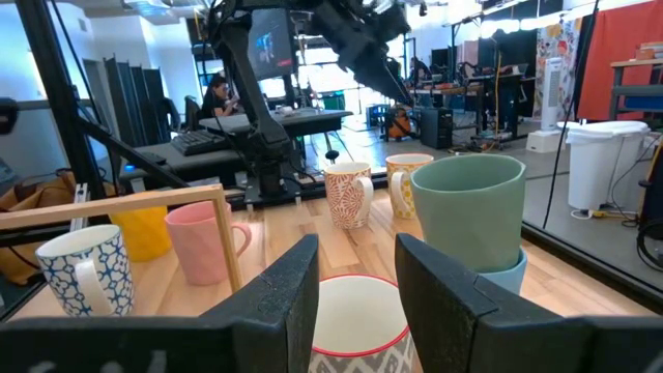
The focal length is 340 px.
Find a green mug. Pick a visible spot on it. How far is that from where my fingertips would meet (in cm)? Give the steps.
Where the fingertips would meet: at (362, 246), depth ≈ 10.9 cm
Green mug: at (482, 237), depth ≈ 25.9 cm
Forward = object depth − fingertip depth = 25.9 − 10.9 = 15.0 cm
Right of the fingertips ≈ 10.7 cm
Down from the fingertips ≈ 1.9 cm
Total distance = √(forward² + right² + down²) = √(15.0² + 10.7² + 1.9²) = 18.5 cm
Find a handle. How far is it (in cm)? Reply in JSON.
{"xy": [90, 288], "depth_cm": 36.1}
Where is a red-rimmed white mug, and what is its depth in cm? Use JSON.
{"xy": [363, 337], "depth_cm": 20.1}
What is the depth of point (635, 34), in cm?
355.1
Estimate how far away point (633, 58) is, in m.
3.585
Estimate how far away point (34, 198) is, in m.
1.102
